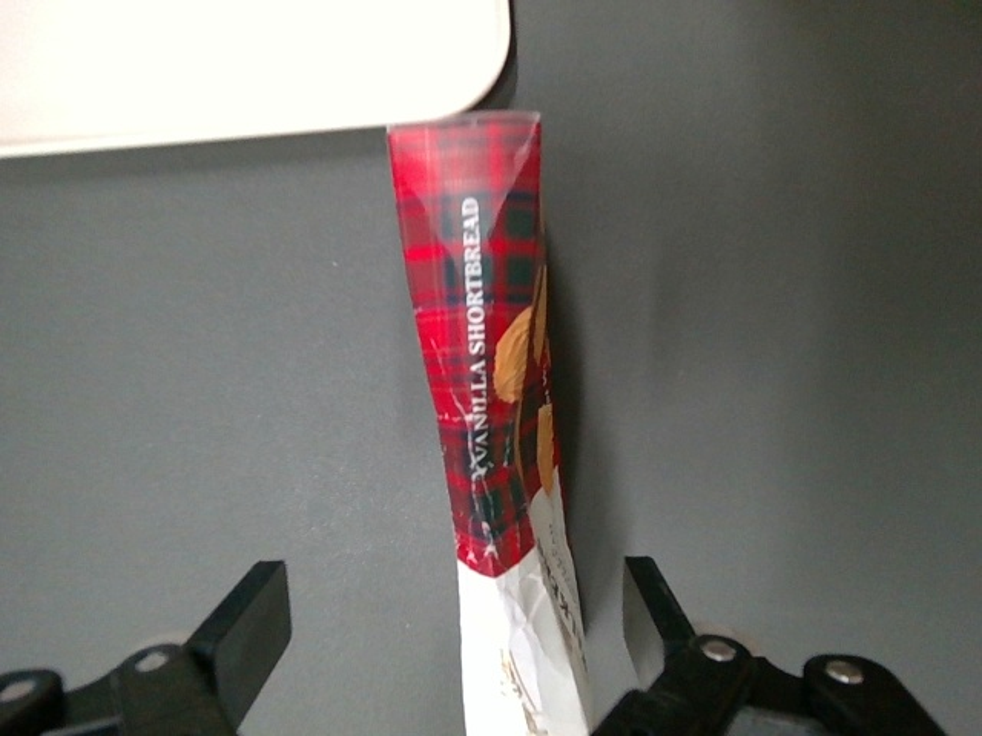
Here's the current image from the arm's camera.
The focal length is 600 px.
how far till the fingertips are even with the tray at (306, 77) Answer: 0.11m.
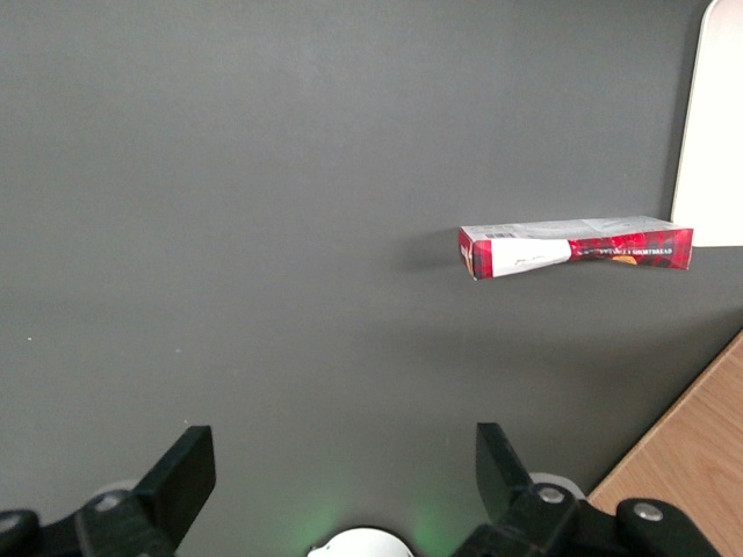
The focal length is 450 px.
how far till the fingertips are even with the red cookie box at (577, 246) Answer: 0.27m.
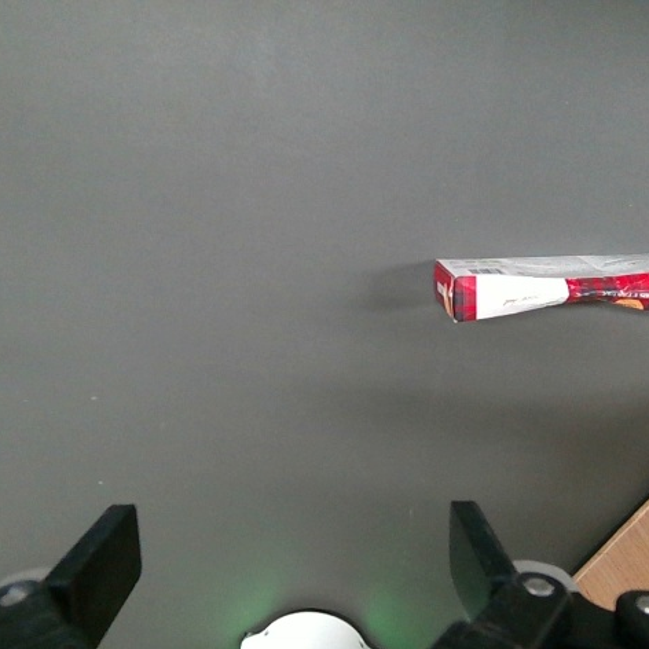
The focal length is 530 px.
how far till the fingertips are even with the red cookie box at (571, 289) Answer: 0.28m.
